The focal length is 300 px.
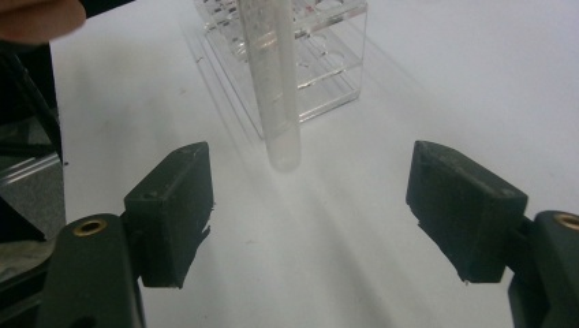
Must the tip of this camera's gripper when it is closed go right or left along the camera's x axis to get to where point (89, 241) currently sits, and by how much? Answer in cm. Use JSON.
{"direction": "left", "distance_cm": 5.1}

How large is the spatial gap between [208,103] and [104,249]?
0.633 ft

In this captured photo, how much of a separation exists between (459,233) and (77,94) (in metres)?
0.31

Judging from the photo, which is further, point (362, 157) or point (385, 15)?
point (385, 15)

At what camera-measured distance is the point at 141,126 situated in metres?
0.23

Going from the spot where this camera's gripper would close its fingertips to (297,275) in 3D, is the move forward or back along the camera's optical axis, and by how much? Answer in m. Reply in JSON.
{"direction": "forward", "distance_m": 0.047}

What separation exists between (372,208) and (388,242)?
0.02 meters

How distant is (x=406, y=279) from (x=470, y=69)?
0.17 metres

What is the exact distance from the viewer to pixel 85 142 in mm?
234

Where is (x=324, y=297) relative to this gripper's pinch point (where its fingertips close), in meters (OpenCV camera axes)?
(0.009, 0.062, 0.039)

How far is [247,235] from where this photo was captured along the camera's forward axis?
175 millimetres

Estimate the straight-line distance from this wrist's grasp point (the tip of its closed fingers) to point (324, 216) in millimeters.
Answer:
68

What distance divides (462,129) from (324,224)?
0.11 m

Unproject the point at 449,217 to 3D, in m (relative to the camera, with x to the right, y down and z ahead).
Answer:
(0.045, 0.015, 0.083)

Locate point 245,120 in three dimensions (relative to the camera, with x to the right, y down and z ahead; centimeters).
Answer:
(-3.3, -3.2, 22.4)

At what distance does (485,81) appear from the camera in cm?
21.4

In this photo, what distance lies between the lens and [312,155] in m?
0.20

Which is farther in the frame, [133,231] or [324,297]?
[324,297]

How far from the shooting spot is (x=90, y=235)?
0.209 feet

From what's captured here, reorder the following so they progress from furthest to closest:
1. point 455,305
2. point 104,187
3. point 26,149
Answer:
1. point 26,149
2. point 104,187
3. point 455,305

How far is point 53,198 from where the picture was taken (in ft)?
3.37

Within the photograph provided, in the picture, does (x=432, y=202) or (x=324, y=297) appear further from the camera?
(x=324, y=297)

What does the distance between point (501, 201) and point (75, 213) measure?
0.769 feet

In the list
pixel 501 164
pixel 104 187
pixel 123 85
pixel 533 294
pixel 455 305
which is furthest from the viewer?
pixel 123 85

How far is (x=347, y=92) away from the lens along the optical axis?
0.724ft

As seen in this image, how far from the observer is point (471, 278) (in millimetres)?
77

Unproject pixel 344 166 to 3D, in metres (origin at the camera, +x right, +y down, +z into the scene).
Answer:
(0.036, 0.001, 0.192)
